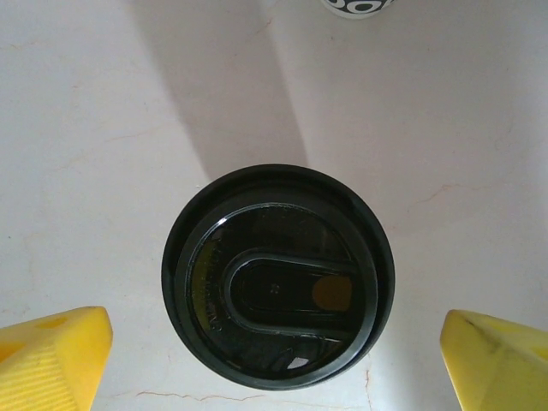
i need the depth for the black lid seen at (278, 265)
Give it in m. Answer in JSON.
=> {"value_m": 0.116}
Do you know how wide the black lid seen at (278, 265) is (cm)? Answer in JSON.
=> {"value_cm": 8.4}
